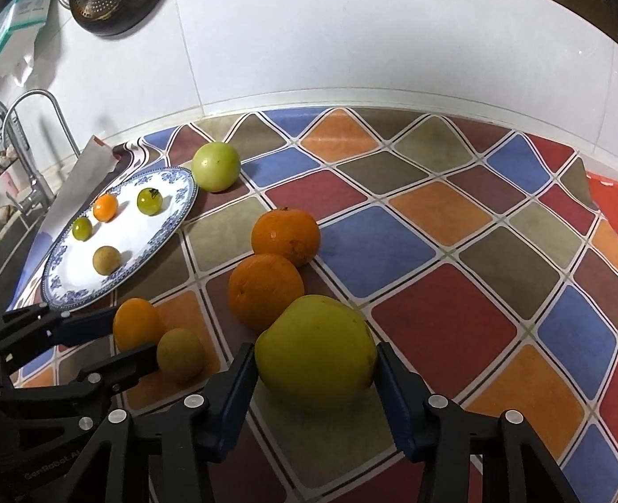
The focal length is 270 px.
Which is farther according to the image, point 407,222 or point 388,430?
point 407,222

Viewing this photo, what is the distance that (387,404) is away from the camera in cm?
8.3

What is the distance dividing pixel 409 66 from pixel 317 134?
14.1cm

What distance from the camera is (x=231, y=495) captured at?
8.4 centimetres

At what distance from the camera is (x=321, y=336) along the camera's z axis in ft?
0.304

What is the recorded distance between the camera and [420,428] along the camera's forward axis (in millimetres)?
60

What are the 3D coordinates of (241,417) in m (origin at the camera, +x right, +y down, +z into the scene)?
(-0.024, 0.057, 0.080)

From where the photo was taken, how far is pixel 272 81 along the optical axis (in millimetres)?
301

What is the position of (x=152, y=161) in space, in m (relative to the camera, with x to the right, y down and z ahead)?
(-0.253, -0.151, 0.376)

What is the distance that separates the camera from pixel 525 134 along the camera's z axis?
0.753 ft

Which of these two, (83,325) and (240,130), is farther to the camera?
(240,130)

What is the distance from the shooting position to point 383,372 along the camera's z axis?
9.2cm

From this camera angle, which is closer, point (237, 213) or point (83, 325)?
point (83, 325)

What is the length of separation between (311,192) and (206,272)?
113 millimetres

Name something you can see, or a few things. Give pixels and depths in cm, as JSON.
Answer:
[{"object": "cloth", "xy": [445, 325], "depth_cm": 13.5}, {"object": "yellow apple", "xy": [316, 351], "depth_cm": 9.0}]

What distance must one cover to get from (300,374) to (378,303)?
2.97 inches

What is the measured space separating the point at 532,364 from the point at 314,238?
0.150 meters

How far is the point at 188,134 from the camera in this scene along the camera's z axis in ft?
1.123
